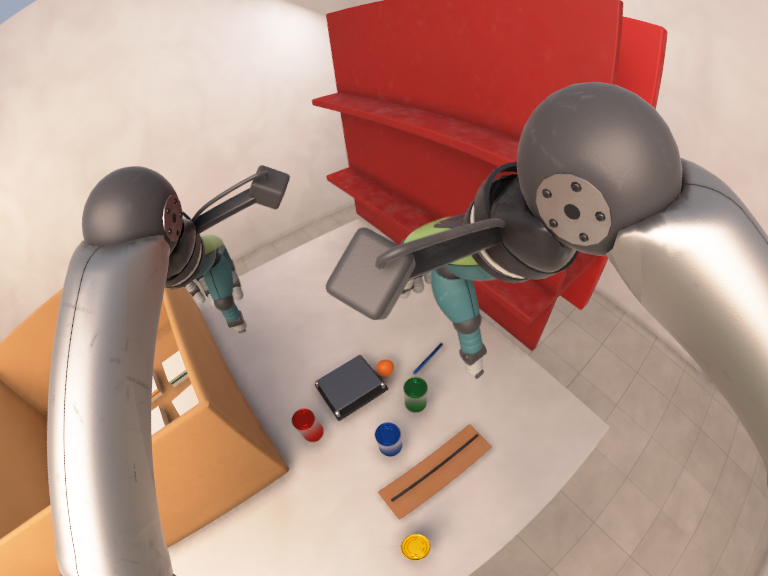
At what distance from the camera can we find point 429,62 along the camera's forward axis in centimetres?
71.5

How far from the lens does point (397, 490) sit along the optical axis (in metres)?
0.693

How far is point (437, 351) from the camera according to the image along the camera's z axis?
985mm

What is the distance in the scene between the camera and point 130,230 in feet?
0.479

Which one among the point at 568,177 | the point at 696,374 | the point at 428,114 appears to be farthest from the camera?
the point at 696,374

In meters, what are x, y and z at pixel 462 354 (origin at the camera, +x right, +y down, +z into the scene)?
(0.065, 0.055, 0.262)

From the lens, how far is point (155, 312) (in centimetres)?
15.7

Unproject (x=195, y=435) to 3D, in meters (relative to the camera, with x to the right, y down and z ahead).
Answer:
(-0.325, 0.255, 0.462)

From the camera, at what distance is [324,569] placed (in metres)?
0.560

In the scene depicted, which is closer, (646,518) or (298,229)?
(646,518)

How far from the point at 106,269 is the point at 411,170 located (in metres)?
1.016

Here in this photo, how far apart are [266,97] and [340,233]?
1424 millimetres

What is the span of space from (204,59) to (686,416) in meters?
3.776

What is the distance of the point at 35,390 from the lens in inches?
28.89

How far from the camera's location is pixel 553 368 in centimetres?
165.3

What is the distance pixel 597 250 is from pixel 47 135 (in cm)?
266.4

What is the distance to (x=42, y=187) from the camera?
1.273m

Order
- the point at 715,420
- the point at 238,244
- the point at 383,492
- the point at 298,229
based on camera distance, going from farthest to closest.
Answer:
the point at 298,229 > the point at 238,244 > the point at 715,420 > the point at 383,492

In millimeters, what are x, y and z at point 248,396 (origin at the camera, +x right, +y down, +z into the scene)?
(-419, 336, 918)

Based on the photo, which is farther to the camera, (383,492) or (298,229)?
(298,229)

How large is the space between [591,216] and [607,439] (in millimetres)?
1814

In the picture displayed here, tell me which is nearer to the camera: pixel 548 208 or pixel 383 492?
pixel 548 208

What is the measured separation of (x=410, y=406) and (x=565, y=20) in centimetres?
94.7
